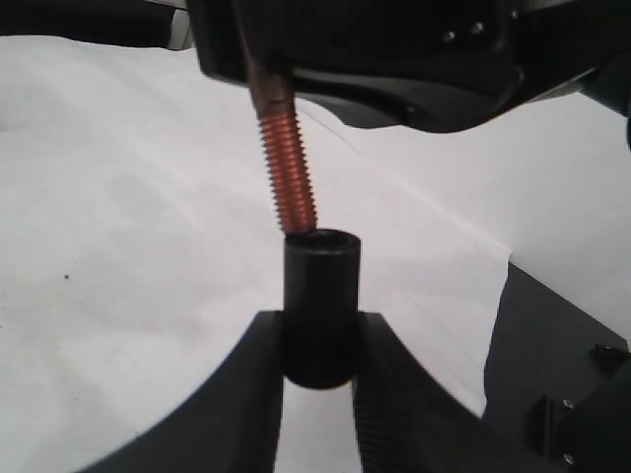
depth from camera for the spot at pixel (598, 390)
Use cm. Depth: 37.1 cm.
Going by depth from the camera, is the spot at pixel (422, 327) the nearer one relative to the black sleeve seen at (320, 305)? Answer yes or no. No.
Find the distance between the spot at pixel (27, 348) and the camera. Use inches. 9.7 in or so.
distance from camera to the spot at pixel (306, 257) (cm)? 10.5 cm.
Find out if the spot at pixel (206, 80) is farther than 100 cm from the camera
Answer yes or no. No.
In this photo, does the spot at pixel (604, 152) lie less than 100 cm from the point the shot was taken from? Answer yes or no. Yes.
